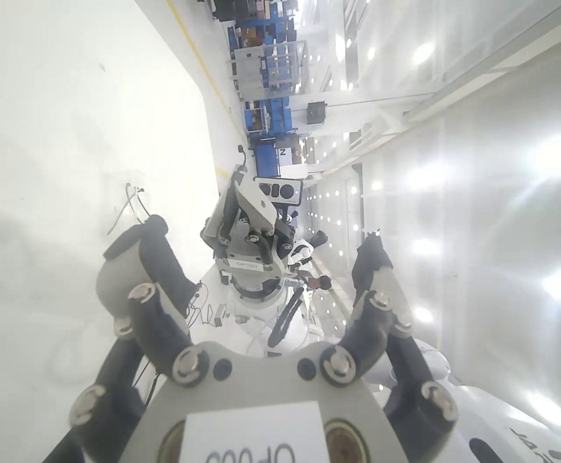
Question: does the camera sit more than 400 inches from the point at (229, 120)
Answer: no

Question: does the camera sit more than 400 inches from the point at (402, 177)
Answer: no

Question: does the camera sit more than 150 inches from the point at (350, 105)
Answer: yes

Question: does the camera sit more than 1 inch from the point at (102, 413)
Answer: yes

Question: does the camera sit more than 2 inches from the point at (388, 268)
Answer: yes

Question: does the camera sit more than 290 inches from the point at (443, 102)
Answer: no

